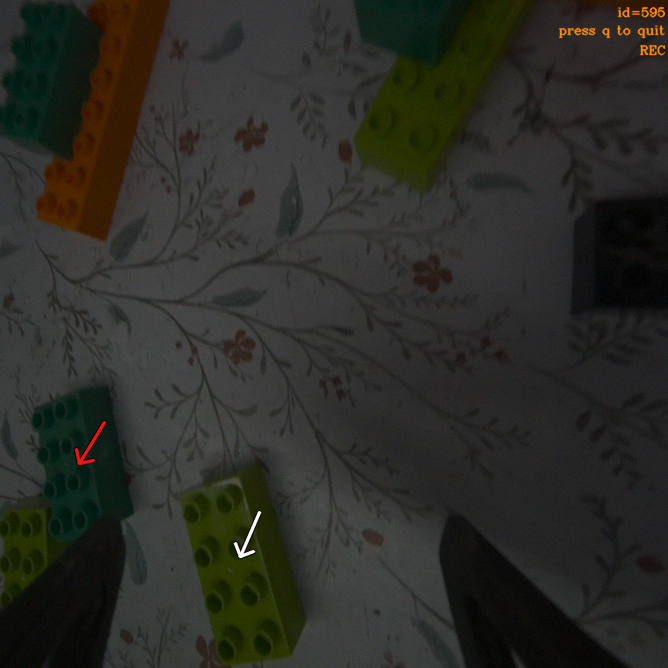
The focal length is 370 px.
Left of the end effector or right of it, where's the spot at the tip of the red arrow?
left
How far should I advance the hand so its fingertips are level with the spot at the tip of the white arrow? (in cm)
roughly 2.9 centimeters
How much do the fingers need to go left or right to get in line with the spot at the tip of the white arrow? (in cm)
1.7 centimeters to the left
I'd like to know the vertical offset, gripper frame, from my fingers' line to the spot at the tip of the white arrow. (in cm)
5.0 centimeters down
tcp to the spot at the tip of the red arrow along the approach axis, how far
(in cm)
roughly 7.2 centimeters
